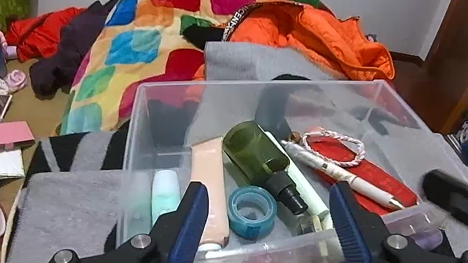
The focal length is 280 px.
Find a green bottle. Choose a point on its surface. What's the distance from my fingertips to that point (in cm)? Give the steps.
Where the fingertips would meet: at (269, 189), depth ≈ 13.1 cm
Green bottle: at (248, 146), depth ≈ 23.4 cm
Forward = object depth - fingertip depth = 23.4 - 13.1 = 10.3 cm
Right of the fingertips ≈ -1.8 cm
Down from the fingertips ≈ -1.0 cm
Straight-line distance = √(forward² + right² + down²) = √(10.3² + (-1.8)² + (-1.0)²) = 10.5 cm
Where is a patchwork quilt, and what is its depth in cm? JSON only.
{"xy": [140, 46], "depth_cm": 57.8}
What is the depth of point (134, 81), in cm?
49.1
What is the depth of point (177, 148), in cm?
26.7
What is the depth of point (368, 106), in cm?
31.0
